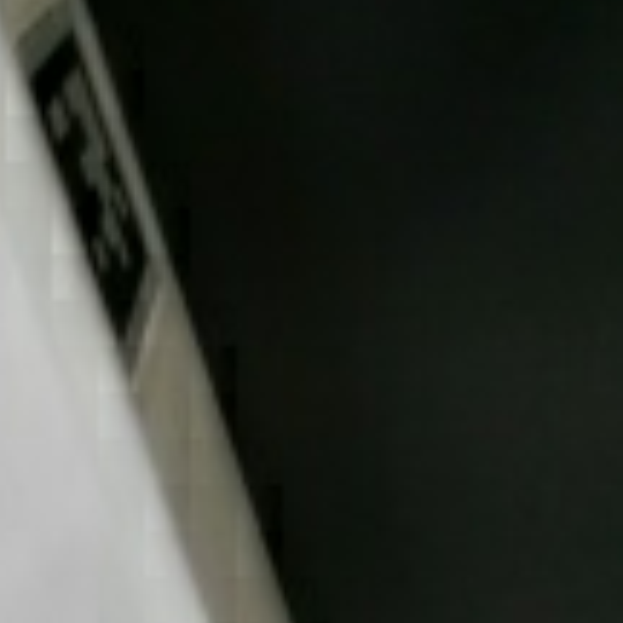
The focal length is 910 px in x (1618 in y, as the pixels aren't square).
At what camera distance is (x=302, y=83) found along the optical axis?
0.126m

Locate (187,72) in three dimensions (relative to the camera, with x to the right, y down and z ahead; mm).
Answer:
(-17, -19, 126)

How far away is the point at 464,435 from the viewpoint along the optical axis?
13.7 cm

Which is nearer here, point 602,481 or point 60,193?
point 60,193

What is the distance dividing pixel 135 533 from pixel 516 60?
6.2cm

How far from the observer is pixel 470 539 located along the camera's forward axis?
0.460 ft

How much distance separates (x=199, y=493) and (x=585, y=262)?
58 millimetres

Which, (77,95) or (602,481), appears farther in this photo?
(602,481)

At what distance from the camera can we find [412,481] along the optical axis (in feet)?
0.453

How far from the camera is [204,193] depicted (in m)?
0.129

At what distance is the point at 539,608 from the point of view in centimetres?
14.2

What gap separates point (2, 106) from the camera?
0.327 ft

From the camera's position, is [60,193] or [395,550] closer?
[60,193]

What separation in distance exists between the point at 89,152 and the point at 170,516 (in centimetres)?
2.8

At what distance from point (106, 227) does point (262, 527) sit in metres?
0.040

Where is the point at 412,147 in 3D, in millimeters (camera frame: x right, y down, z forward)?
(14, -13, 128)

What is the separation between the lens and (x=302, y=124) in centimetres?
12.7

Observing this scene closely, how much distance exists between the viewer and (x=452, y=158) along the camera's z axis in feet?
0.422

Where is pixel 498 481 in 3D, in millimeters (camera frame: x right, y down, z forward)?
(28, 15, 138)

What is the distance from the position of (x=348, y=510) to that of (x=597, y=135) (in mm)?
47

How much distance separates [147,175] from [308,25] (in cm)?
2.6
